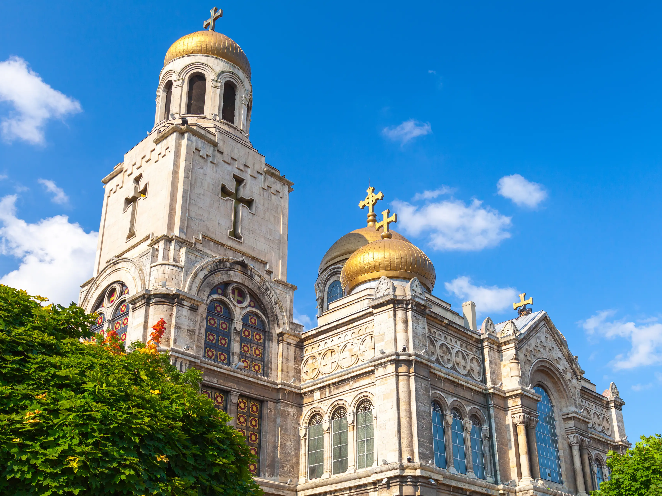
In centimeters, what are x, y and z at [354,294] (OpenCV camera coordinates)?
(101, 199, 3003)

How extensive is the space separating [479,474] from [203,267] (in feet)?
42.1

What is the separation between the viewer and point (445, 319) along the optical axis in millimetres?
26942

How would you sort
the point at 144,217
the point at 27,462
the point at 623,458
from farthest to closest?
the point at 144,217
the point at 623,458
the point at 27,462

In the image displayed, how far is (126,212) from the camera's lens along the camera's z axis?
2991 centimetres

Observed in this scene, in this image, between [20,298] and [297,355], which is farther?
[297,355]

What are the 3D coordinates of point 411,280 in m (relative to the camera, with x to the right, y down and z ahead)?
(2.96, 1.21, 25.76)

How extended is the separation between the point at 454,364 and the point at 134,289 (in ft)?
40.7

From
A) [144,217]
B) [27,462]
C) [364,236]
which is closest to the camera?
[27,462]

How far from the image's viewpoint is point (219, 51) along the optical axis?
108ft

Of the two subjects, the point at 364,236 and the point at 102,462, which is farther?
the point at 364,236

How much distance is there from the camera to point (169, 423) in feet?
50.6

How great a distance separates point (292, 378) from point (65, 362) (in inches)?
537

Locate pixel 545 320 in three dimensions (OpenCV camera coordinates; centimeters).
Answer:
(979, 334, 3196)

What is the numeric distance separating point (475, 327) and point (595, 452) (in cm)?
847

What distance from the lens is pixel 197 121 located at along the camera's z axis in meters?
31.0

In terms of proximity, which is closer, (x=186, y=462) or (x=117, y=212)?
(x=186, y=462)

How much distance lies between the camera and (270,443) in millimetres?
26184

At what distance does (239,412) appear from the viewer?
1009 inches

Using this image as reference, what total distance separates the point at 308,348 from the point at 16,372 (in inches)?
594

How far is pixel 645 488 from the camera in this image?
22.6 meters

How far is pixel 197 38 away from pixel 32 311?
66.1 ft

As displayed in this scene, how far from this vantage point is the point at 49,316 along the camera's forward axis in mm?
16508
